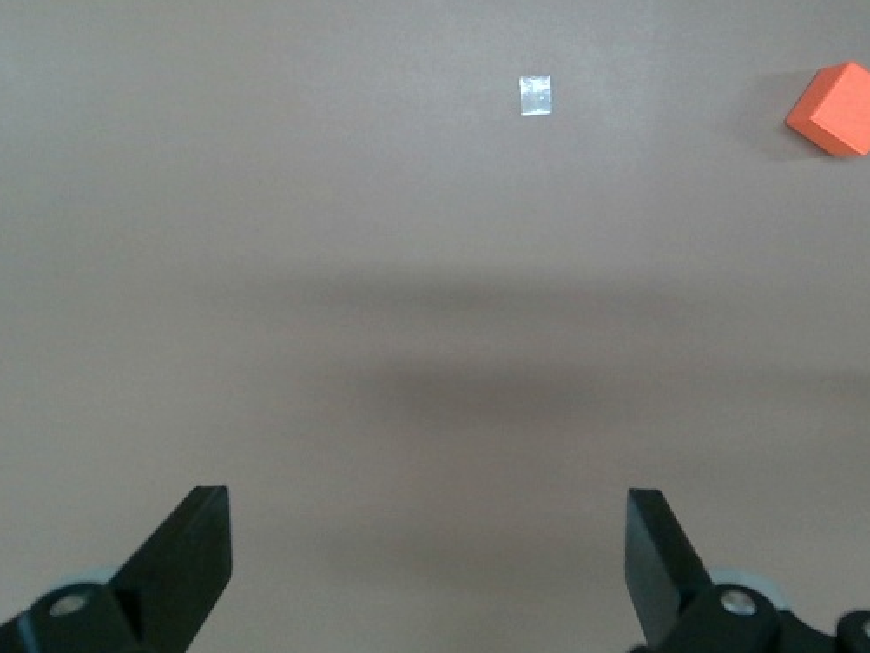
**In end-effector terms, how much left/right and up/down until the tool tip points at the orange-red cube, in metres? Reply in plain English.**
The alignment correction needed for the orange-red cube in the tool frame is 0.276 m to the right and 0.136 m up.

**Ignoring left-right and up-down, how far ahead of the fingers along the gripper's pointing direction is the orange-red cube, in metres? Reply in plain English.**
Depth-wise, along the approach, the orange-red cube lies in front of the fingers by 0.326 m.

